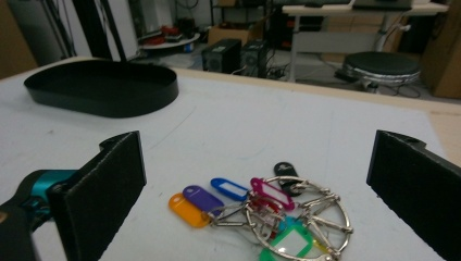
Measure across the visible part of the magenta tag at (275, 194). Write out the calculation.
Physical size ≈ 4.6 cm
Edges: (251, 181), (295, 206)
Apparent size = √((295 − 251)² + (206 − 181)²) = 51 px
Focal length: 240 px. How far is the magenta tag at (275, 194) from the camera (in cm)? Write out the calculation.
Depth = focal length × physical size ÷ apparent size = 240 × 4.6 ÷ 51 = 21.6 cm
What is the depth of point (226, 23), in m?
3.001
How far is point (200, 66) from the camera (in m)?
2.582
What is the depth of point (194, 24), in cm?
342.8
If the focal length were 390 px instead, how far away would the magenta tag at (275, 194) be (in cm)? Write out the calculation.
Depth = focal length × physical size ÷ apparent size = 390 × 4.6 ÷ 51 = 35.2 cm
